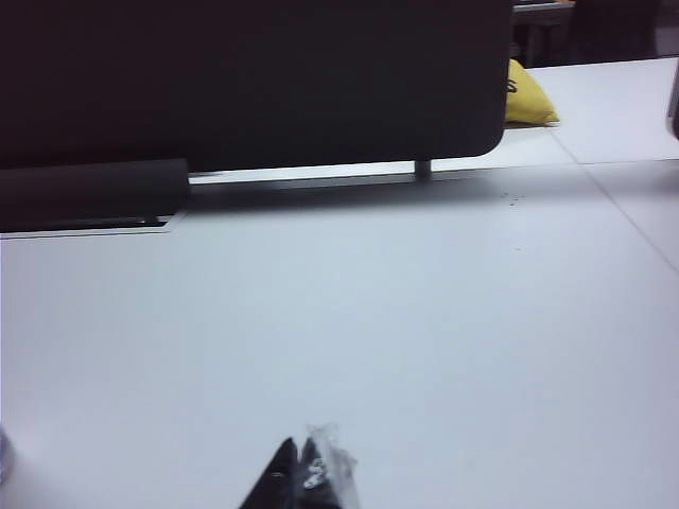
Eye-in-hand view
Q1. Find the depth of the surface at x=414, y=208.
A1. 56.3 centimetres.

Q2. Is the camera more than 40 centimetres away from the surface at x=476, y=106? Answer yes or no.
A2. Yes.

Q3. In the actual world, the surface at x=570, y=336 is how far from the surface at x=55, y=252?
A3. 52.9 centimetres.

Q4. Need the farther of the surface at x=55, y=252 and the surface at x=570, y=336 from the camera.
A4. The surface at x=55, y=252.

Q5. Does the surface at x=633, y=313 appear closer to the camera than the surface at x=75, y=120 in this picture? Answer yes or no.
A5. Yes.

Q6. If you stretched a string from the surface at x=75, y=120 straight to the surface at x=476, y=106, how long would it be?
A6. 51.9 centimetres.

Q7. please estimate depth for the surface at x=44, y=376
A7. 35.8 centimetres.

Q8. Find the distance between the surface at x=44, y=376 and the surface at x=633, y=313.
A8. 44.0 centimetres.

